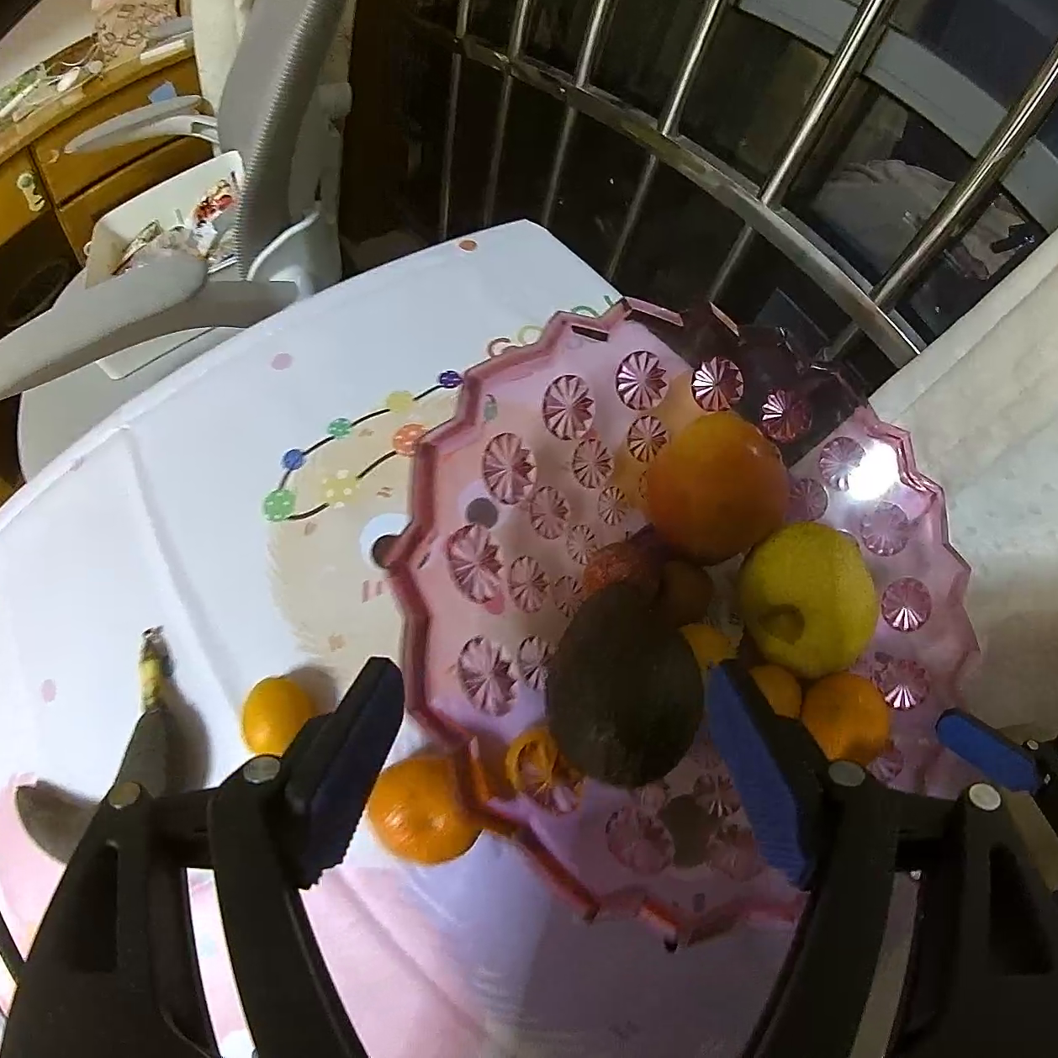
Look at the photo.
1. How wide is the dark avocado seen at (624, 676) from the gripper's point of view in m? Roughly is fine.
around 0.06 meters
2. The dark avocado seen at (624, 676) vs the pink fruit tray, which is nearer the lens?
the dark avocado
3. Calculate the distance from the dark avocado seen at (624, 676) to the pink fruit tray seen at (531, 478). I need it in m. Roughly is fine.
around 0.10 meters
